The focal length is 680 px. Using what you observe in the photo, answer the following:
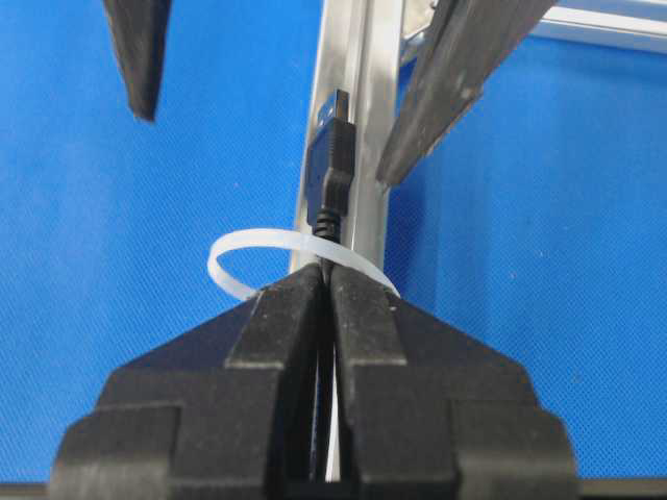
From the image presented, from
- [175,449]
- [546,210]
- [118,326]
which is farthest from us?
[546,210]

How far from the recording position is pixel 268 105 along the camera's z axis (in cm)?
26.7

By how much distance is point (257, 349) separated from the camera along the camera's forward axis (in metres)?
0.099

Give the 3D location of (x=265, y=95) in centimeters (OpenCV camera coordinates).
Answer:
(-2.5, -6.5, 26.9)

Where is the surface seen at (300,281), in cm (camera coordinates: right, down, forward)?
(-0.6, 0.4, 13.5)

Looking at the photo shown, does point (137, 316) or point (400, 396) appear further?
point (137, 316)

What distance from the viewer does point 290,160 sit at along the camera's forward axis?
25.8cm

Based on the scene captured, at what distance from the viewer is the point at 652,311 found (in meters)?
0.244

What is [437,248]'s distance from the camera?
0.813ft

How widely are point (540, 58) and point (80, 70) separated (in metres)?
0.188

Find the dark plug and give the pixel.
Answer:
[331, 156]

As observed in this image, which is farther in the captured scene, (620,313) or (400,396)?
(620,313)

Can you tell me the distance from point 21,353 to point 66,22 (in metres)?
0.139

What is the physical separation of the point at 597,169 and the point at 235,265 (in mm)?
146

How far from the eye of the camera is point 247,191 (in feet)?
0.826

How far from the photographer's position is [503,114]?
27.2 centimetres

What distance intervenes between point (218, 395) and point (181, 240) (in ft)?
0.541

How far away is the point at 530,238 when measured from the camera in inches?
9.92
